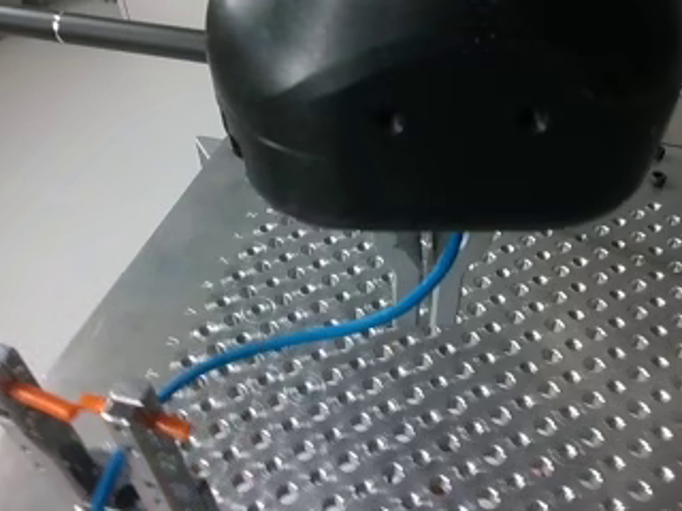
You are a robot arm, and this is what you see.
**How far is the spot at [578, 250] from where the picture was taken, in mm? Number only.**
364

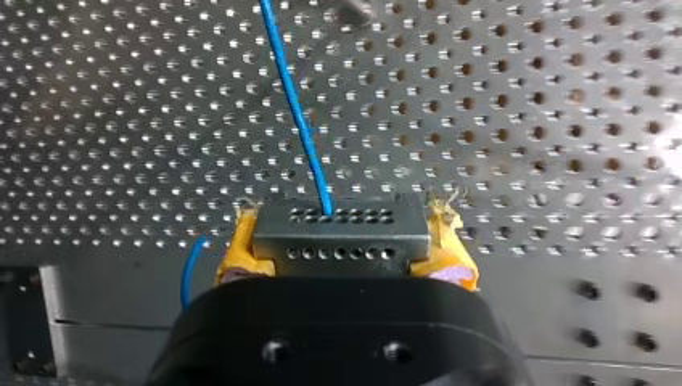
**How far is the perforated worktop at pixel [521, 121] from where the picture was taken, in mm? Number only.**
294

